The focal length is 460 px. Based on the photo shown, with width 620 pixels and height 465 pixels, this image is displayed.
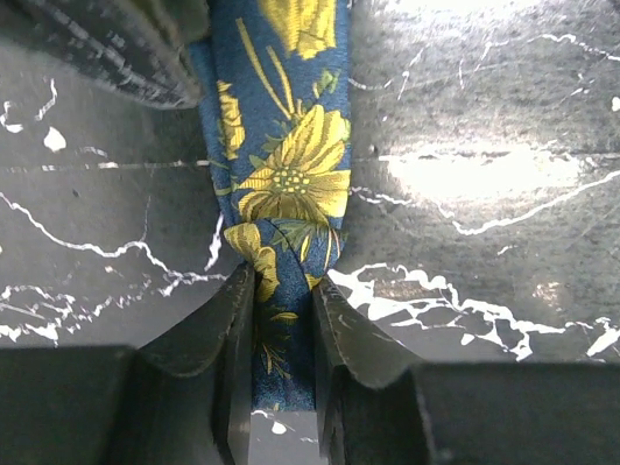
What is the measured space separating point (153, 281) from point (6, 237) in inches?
2.04

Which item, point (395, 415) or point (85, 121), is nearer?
point (395, 415)

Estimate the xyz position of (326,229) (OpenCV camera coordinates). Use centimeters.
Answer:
(0.5, -0.1, 13.3)

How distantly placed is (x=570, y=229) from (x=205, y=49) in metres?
0.122

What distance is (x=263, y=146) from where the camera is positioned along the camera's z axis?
12.6 cm

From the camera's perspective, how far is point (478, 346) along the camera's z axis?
166 mm

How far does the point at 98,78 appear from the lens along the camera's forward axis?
3.69 inches

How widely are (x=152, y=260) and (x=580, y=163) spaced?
138mm

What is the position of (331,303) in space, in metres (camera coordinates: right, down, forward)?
(0.005, 0.017, 0.111)

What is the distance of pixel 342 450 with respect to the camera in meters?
0.073

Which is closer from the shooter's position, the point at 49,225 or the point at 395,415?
the point at 395,415

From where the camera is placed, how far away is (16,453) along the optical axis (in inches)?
1.15

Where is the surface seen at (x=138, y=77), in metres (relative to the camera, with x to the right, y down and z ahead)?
(-0.036, -0.033, 0.093)

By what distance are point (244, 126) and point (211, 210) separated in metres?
0.033

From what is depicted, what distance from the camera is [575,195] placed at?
14.0 cm

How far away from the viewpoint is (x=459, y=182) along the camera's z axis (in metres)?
0.139

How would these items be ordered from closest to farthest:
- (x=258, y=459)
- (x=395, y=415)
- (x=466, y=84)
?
(x=395, y=415)
(x=466, y=84)
(x=258, y=459)

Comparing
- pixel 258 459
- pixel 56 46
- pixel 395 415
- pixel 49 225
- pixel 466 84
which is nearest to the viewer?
pixel 395 415

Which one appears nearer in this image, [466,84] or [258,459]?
[466,84]

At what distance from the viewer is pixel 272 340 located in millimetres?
136

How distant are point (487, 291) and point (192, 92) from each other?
0.115 meters

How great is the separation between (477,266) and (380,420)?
0.368 ft

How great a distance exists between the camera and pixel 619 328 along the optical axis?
6.35 inches
